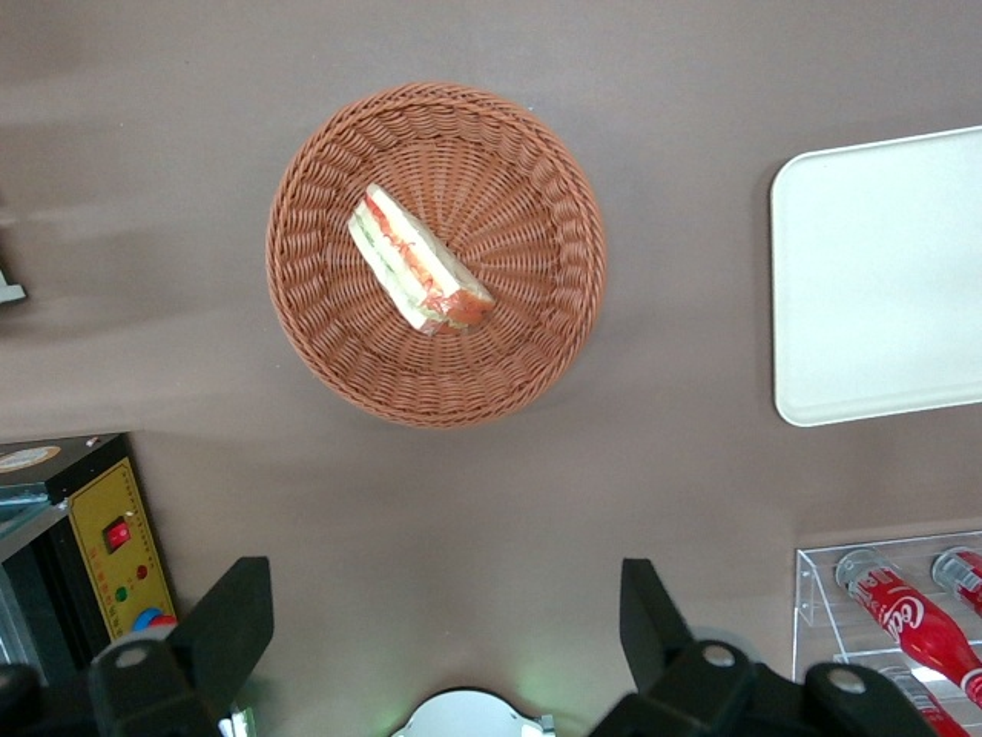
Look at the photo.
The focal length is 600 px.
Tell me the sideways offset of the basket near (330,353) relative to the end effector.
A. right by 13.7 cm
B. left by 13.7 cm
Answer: B. left by 13.7 cm
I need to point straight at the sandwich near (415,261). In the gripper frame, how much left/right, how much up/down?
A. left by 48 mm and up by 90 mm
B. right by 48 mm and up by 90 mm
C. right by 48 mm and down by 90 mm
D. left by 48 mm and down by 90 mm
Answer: A. left by 48 mm and up by 90 mm
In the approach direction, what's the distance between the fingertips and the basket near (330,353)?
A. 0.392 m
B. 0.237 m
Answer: A. 0.392 m
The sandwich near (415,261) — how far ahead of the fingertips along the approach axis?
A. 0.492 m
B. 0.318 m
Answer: B. 0.318 m
